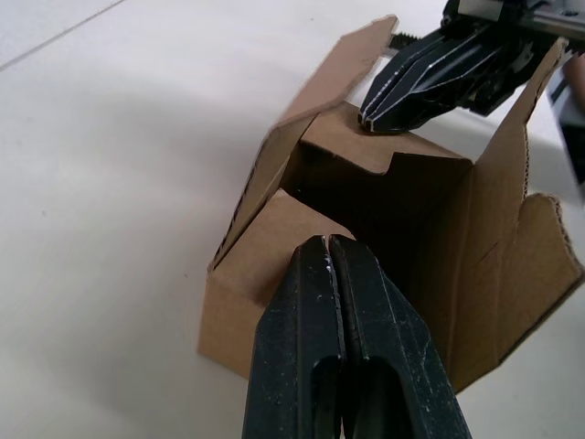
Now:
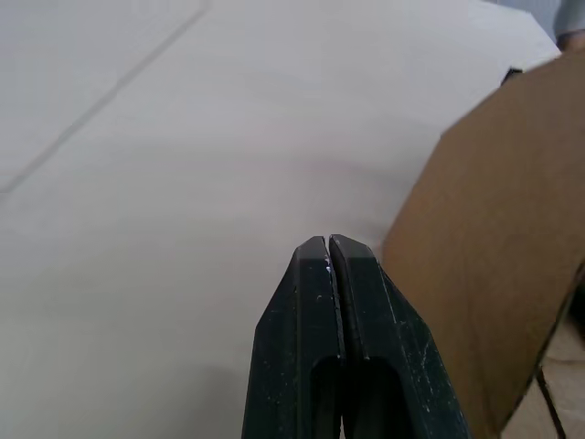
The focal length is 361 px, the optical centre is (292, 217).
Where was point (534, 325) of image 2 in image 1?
on the gripper
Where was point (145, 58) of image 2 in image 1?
out of view
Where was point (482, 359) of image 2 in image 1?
on the gripper
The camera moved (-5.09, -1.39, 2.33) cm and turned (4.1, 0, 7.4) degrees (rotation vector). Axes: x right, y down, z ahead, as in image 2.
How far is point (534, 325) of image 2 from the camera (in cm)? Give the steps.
In image 1: it moves with the camera, so can't triangulate
Depth by eye ≈ 6.7 cm
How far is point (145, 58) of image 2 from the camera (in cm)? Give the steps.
In image 1: out of view, so can't triangulate
Depth by eye ≈ 26.9 cm
